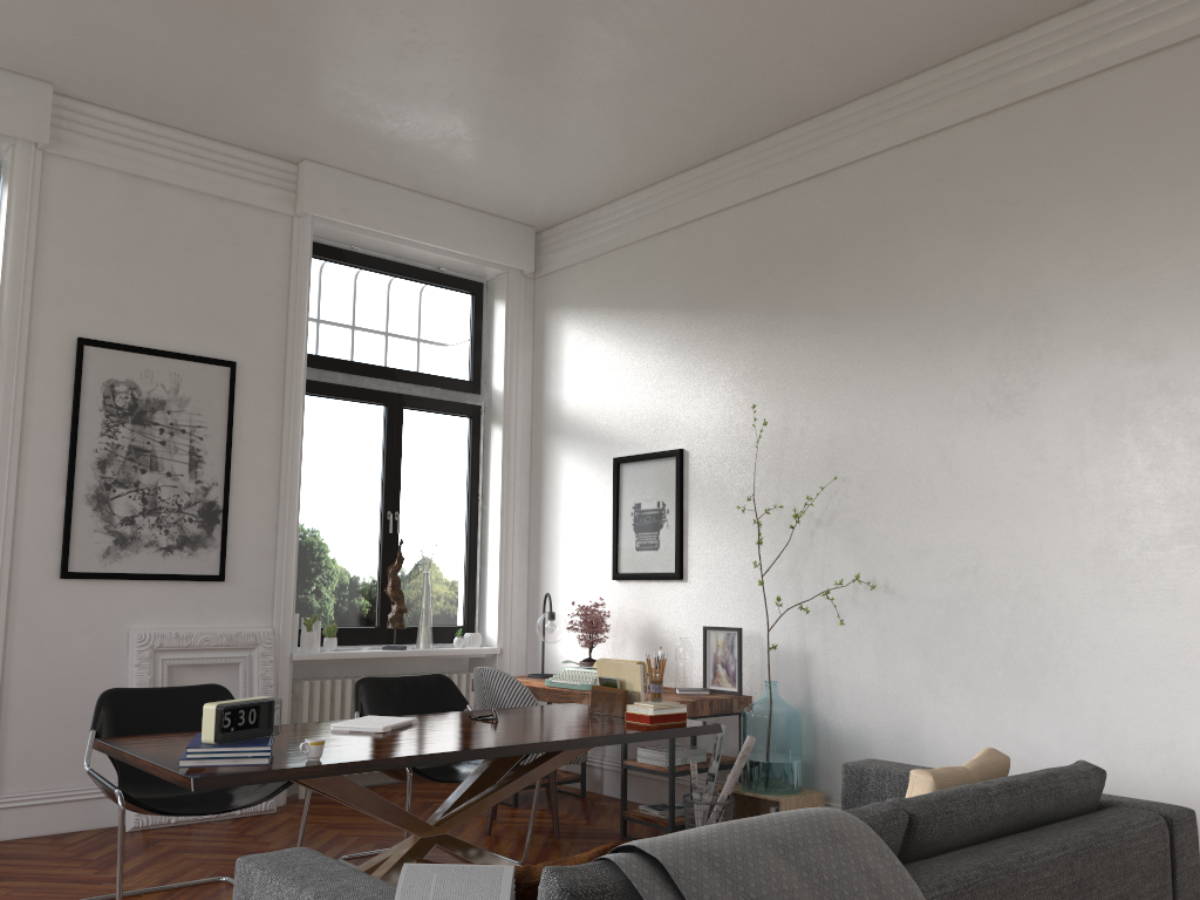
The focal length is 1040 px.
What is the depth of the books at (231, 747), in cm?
336.1
